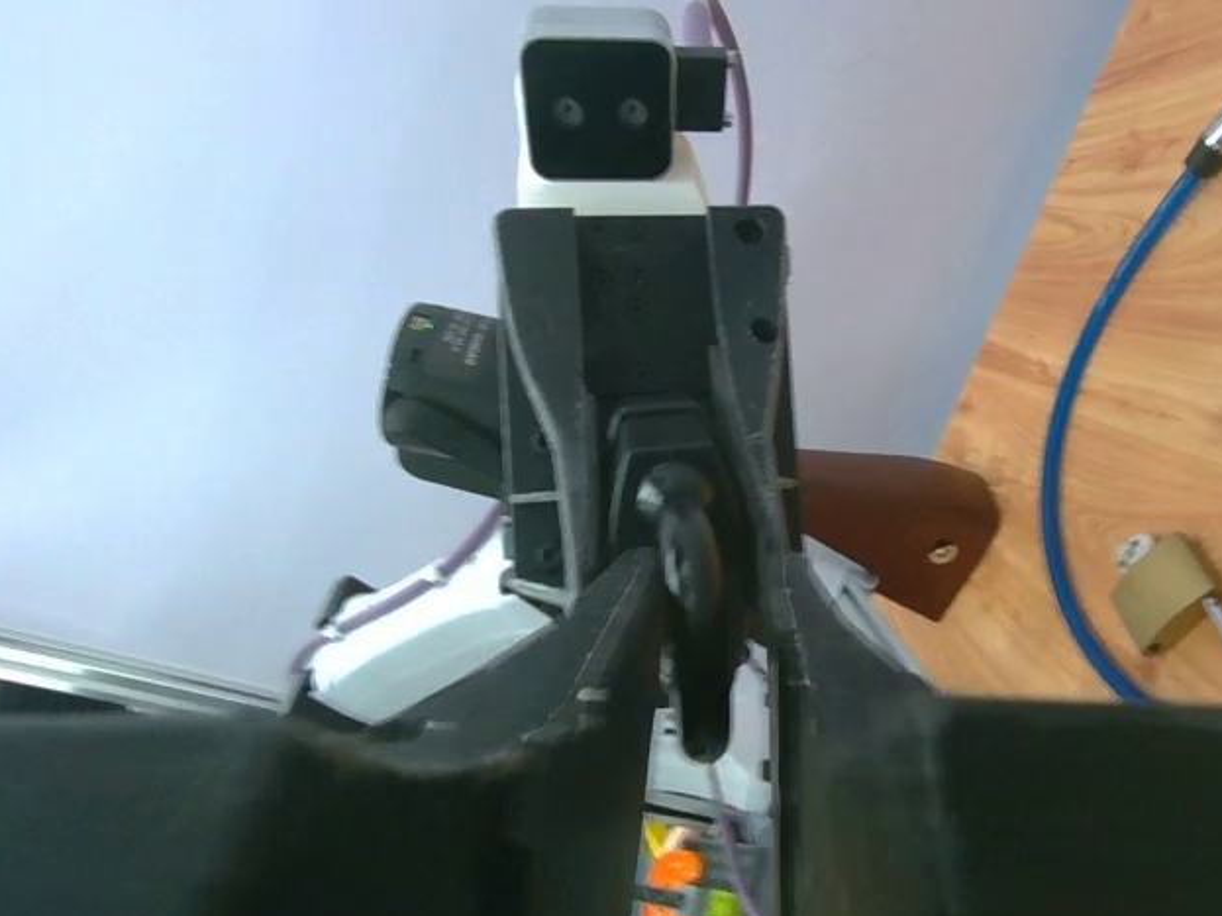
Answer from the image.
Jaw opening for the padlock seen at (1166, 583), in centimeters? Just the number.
5.5

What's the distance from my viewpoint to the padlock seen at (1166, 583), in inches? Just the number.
17.9

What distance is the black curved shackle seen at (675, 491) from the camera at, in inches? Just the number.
6.1

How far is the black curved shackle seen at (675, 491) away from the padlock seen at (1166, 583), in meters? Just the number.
0.390

